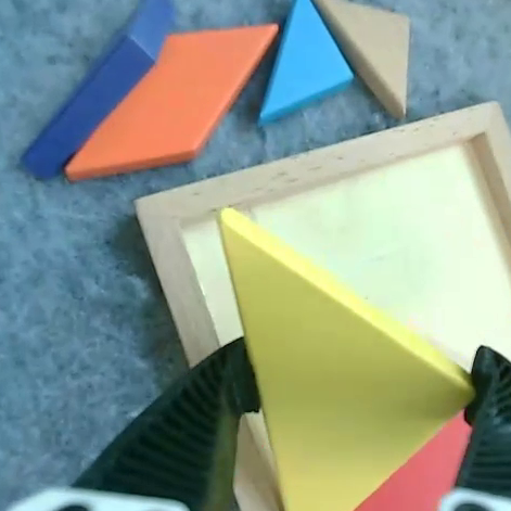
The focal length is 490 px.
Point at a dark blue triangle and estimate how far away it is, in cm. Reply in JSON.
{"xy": [96, 91], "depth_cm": 11.9}
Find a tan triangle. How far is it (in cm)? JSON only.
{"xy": [373, 42], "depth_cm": 15.8}
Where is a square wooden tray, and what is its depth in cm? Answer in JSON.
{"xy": [324, 158], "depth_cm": 14.8}
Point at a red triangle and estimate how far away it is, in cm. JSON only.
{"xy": [422, 484], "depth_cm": 14.1}
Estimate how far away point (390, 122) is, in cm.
16.6
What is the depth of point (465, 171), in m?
0.166
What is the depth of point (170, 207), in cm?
13.4
